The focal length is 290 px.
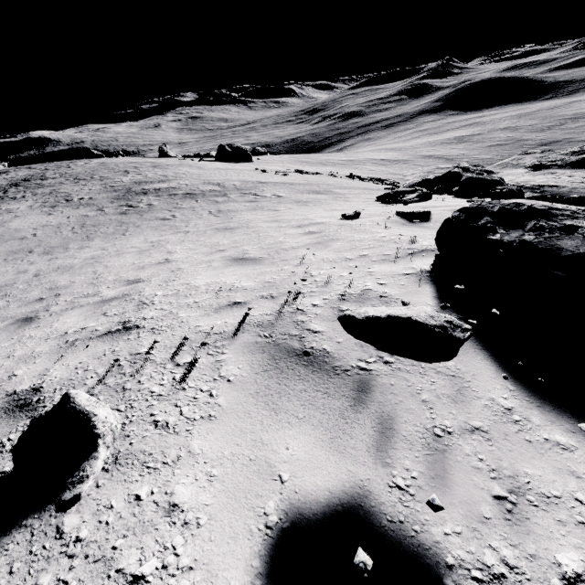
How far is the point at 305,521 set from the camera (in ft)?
4.25

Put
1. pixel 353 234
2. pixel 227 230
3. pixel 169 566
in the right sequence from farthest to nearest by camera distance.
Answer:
pixel 227 230
pixel 353 234
pixel 169 566

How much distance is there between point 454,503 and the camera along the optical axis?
1.36 meters

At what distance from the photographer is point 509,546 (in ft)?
3.96

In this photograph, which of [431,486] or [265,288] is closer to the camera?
[431,486]

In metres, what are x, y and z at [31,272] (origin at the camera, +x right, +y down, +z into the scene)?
(-7.93, -0.60, 8.88)

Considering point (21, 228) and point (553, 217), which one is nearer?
point (553, 217)

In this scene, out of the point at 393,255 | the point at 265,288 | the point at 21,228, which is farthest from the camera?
the point at 21,228

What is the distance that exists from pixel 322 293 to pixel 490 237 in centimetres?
177

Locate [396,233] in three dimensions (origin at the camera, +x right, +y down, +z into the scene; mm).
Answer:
(1990, -1131, 5609)

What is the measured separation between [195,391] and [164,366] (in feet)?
1.45

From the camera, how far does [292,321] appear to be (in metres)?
2.82

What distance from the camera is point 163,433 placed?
1.73 metres

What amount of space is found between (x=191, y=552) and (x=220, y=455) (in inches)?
17.7

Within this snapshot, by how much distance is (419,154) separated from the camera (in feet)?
182

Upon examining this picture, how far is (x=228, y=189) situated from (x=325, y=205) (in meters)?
9.05

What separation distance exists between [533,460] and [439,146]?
7542 centimetres

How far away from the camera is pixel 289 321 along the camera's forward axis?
9.27ft

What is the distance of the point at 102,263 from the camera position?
27.0ft

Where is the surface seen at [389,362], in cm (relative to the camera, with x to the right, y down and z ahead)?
(73, 53, 220)

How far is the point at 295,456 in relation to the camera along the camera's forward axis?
160 centimetres

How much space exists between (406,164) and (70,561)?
54.7 metres

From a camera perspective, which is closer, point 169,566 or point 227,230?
point 169,566
